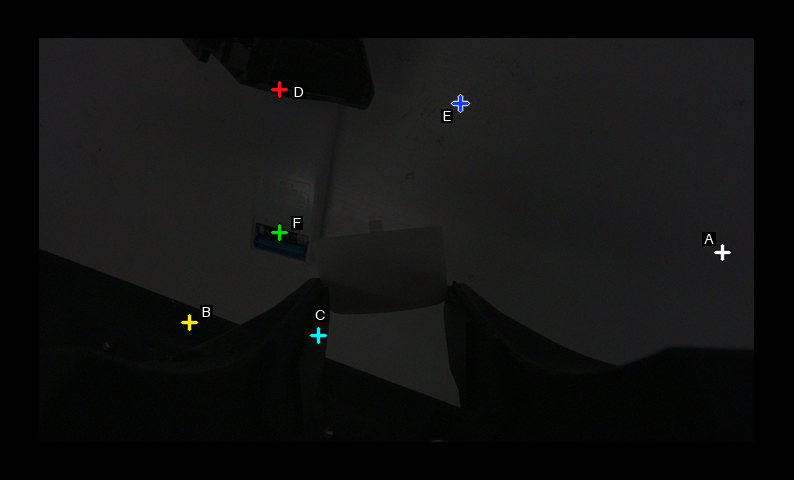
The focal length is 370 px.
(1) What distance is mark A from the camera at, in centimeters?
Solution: 24.6 cm.
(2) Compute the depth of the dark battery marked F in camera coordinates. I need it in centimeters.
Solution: 28.7 cm.
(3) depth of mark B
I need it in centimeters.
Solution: 34.5 cm.
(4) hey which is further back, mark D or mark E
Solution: Mark E.
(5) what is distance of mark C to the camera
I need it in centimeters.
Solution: 13.2 cm.
